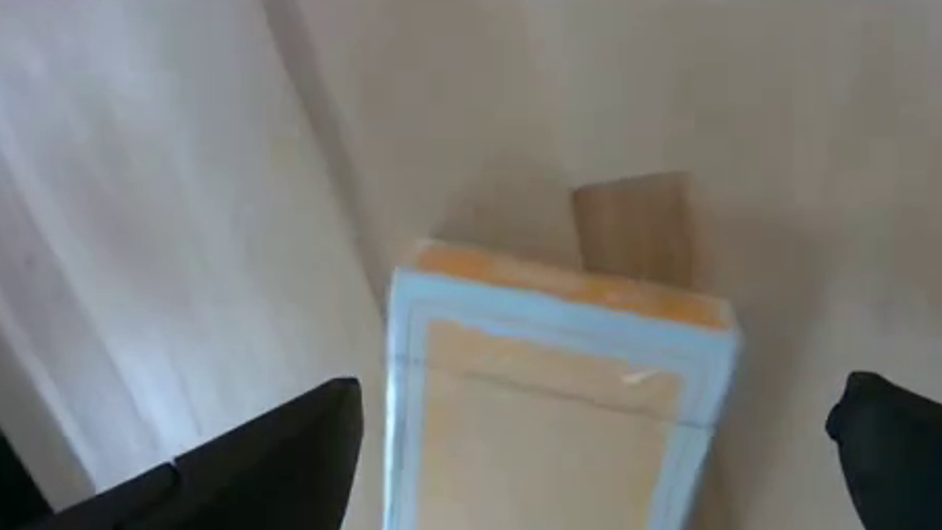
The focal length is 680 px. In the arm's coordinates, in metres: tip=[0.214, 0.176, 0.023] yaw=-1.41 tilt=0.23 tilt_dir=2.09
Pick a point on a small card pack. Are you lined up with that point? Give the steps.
Small card pack: pixel (556, 449)
Where the gripper would land: (609, 349)
Error right in the image ≈ -0.010 m
Error up in the image ≈ -0.026 m
Image right, in the arm's axes = (cos(yaw), sin(yaw)) = (cos(-1.41), sin(-1.41)) = (0.160, -0.987)
Image up, in the arm's axes = (-sin(yaw), cos(yaw)) = (0.987, 0.160)
Move = error right × image right + error up × image up = -0.010 × (0.160, -0.987) + (-0.026) × (0.987, 0.160) = (-0.027, 0.006) m
New position = tip + move = (0.214, 0.176) + (-0.027, 0.006) = (0.187, 0.182) m
Distance to move = √((-0.027)² + 0.006²) = 0.028 m
Lined up (within 0.02 m)? 0.028 ≥ 0.02, so no
